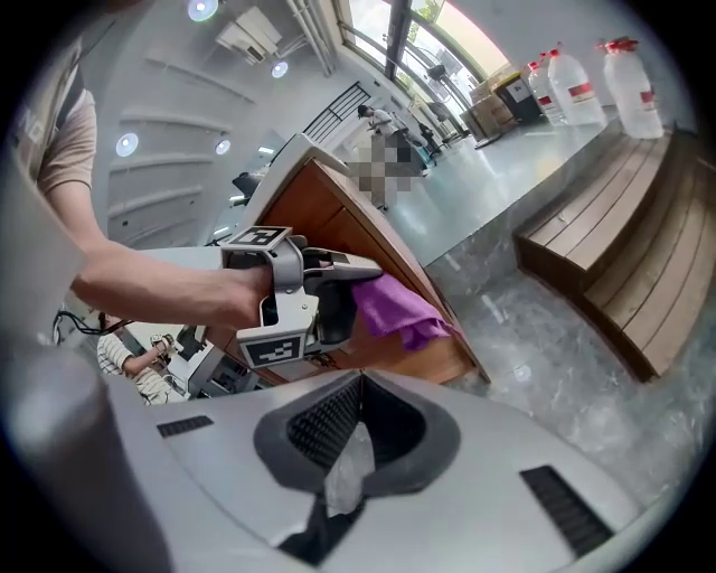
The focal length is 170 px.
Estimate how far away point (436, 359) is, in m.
0.552
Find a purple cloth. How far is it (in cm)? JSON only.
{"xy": [392, 307], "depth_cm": 20.7}
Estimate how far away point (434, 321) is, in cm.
20.8
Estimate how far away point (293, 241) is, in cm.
18.5
